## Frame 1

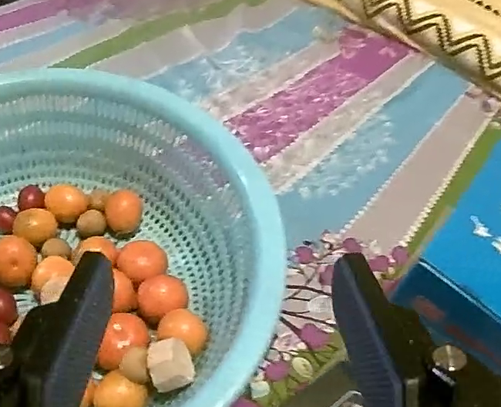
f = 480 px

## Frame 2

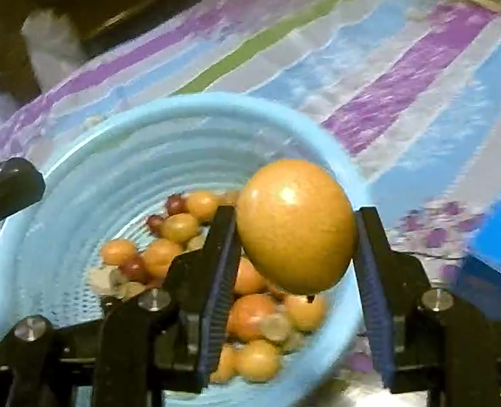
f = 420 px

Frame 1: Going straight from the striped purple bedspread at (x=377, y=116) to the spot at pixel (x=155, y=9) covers 0.385 m.
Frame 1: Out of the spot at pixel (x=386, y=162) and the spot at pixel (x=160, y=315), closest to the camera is the spot at pixel (x=160, y=315).
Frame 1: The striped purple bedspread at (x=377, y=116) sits 0.589 m from the camera.
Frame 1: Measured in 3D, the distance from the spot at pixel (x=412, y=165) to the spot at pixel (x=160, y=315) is 0.347 m.
